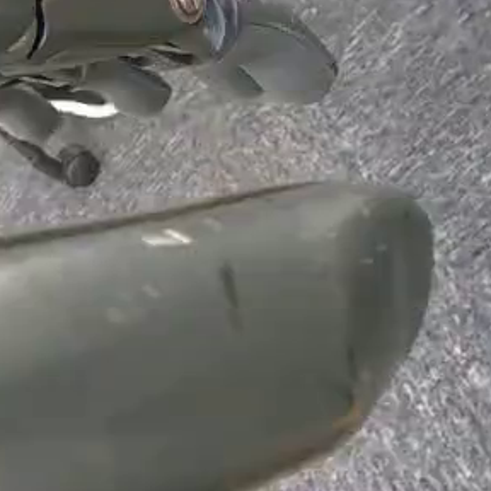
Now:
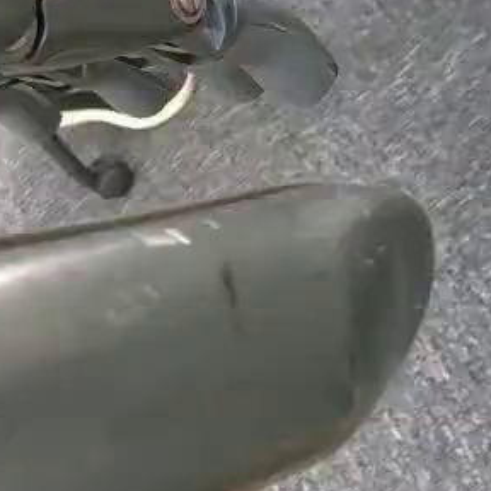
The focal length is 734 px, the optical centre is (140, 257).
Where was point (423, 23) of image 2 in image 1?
out of view
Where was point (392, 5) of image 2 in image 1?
out of view
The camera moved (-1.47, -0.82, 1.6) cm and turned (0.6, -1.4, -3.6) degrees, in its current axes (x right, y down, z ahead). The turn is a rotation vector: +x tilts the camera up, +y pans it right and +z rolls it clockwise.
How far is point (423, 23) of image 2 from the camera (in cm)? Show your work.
In image 1: out of view, so can't triangulate
Depth by eye ≈ 71.8 cm
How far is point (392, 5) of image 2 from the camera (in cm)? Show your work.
In image 1: out of view, so can't triangulate
Depth by eye ≈ 75.2 cm
